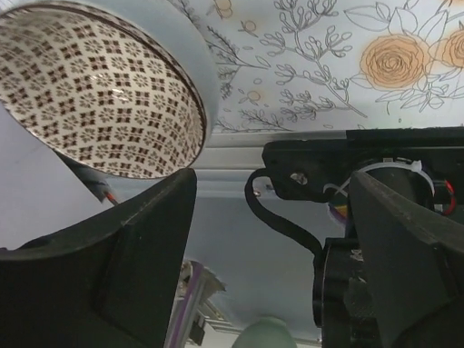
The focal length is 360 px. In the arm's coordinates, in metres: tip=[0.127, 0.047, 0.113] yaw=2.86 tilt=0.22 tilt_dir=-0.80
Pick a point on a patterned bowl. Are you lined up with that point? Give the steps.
Patterned bowl: pixel (85, 79)
Where the gripper would land: (304, 50)
Gap right in the picture ~ -0.130 m
Gap up in the picture ~ -0.012 m
Picture right, in the arm's axes = (cos(yaw), sin(yaw)) = (cos(2.86), sin(2.86)) = (-0.961, 0.278)
Picture up, in the arm's axes = (-sin(yaw), cos(yaw)) = (-0.278, -0.961)
Move = gap right * picture right + gap up * picture up = -0.130 * (-0.961, 0.278) + (-0.012) * (-0.278, -0.961) = (0.128, -0.025) m
Goal = tip + move = (0.127, 0.047) + (0.128, -0.025) = (0.255, 0.022) m
Length of the move = sqrt(0.128**2 + (-0.025)**2) = 0.130 m
Lined up (within 0.02 m)? 0.130 >= 0.02, so no
